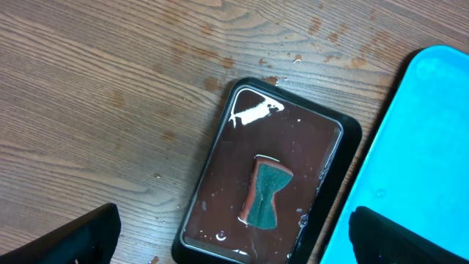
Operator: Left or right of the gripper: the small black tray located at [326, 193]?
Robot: Right, that's it.
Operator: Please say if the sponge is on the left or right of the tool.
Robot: That's right.
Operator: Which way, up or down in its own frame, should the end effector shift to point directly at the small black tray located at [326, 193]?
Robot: You'd move down.
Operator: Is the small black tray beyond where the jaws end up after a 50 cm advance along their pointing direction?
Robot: nope
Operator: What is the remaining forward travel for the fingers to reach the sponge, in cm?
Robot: The sponge is 19.7 cm ahead.
